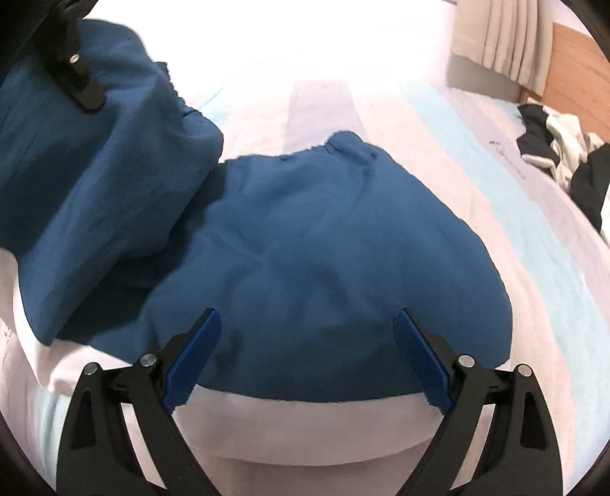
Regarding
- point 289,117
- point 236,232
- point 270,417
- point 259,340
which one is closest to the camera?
point 270,417

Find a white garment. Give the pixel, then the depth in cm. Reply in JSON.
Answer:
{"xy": [305, 431], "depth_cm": 9.8}

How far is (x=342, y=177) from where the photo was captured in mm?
205

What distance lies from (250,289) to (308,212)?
74 millimetres

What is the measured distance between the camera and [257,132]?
1.212ft

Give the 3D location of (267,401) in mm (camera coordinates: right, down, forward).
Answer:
(-24, 85, 111)

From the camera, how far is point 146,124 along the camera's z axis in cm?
10.9

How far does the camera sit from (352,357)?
0.118 metres

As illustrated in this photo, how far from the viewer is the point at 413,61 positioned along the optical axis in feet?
1.780

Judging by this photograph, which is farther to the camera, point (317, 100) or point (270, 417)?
point (317, 100)

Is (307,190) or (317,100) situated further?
(317,100)

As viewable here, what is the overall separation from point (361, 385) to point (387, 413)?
0.023 m

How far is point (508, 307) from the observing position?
0.368 feet

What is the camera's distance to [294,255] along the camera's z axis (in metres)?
0.160

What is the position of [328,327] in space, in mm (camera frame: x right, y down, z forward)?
(10, 44, 128)

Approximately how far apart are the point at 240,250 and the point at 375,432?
14.9 cm

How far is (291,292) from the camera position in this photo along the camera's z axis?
5.67 inches

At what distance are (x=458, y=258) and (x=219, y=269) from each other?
16.5 centimetres
